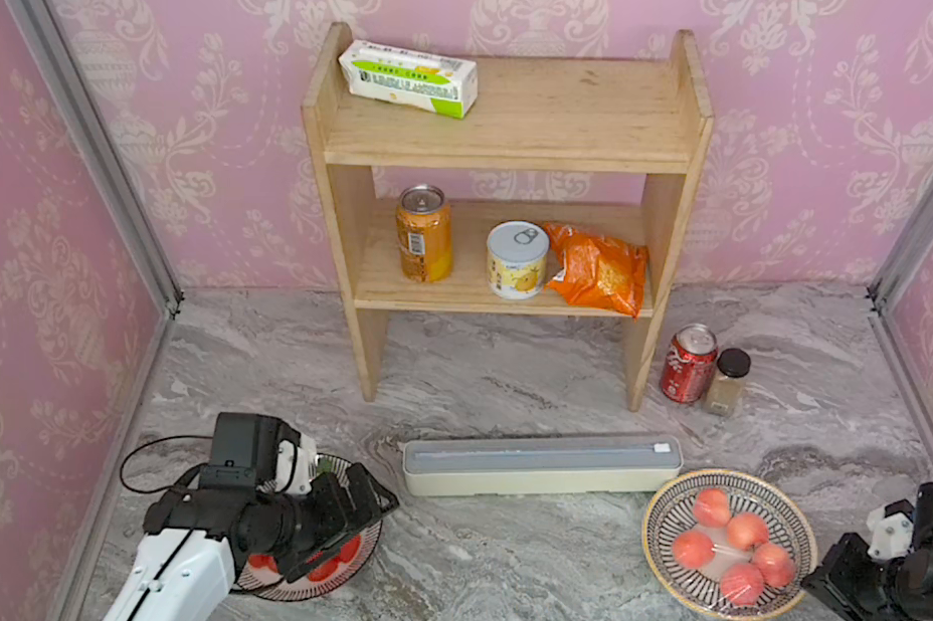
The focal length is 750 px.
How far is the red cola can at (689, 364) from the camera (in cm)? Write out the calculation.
True size ≈ 12.2 cm
Endpoints: (676, 403), (702, 325)
Apparent size = √((702 − 676)² + (403 − 325)²) = 82 px
Depth = focal length × true size / apparent size = 750 × 12.2 / 82 = 111.6 cm
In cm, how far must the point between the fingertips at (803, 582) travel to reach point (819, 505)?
15.2
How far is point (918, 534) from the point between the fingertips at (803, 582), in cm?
18.1
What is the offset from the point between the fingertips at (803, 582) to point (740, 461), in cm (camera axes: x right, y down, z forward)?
-2.0, -11.9, 16.0
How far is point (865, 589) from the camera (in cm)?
75.3
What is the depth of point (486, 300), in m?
0.93
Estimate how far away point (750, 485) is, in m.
0.97
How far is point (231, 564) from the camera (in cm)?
57.8
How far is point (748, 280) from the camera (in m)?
1.25
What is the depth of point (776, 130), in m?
1.03
